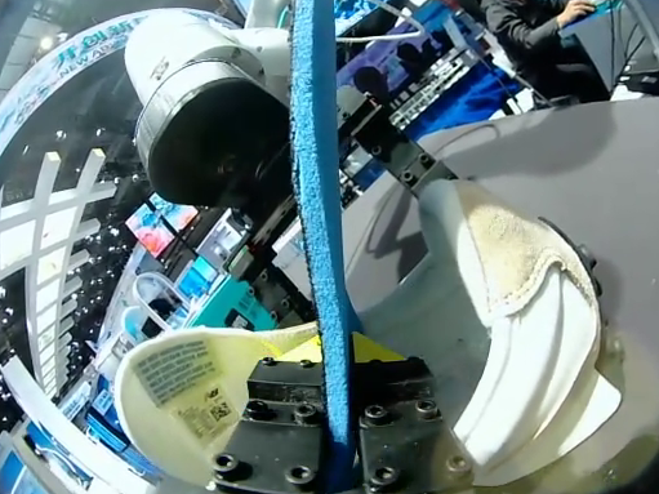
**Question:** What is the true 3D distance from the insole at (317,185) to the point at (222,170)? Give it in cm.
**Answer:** 7.8 centimeters.

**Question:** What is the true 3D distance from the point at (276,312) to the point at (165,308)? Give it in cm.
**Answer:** 573.1 centimeters.

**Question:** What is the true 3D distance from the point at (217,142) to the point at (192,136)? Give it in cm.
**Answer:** 1.3 centimeters.

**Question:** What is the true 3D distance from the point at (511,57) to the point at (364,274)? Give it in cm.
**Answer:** 133.9 centimeters.

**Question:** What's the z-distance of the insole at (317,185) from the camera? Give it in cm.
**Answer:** 6.0 centimeters.

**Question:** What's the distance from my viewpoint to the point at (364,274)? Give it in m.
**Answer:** 0.404 meters.

